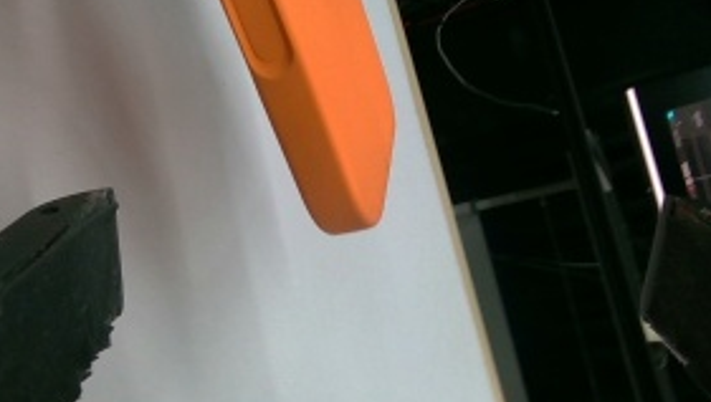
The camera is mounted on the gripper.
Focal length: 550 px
I want to know how far point (274,54) is from the camera. Tell me briefly. The distance from the camera to point (274,54) is 9.6cm.
Depth of point (92,319) from the viewer? Answer in a sentence. As far as I can tell, point (92,319) is 8.0cm from the camera.
Camera-to-point (297,3) range? Tell me briefly. From the viewpoint of this photo, point (297,3) is 10.0cm away.
Checking: how far is point (702,180) from point (92,319)? Tell me briefly. Measured point to point, point (702,180) and point (92,319) are 137.4cm apart.
